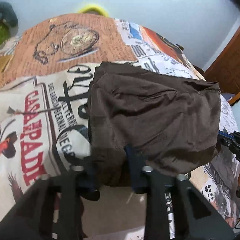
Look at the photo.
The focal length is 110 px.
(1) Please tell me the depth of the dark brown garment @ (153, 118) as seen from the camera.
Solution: 14 cm
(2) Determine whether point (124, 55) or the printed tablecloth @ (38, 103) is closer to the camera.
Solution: The printed tablecloth @ (38, 103)
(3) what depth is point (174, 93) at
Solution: 16 cm
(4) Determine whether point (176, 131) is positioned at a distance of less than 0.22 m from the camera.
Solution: Yes
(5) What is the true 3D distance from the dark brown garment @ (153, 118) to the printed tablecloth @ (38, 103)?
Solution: 21 cm
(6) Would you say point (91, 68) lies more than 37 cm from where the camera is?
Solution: No
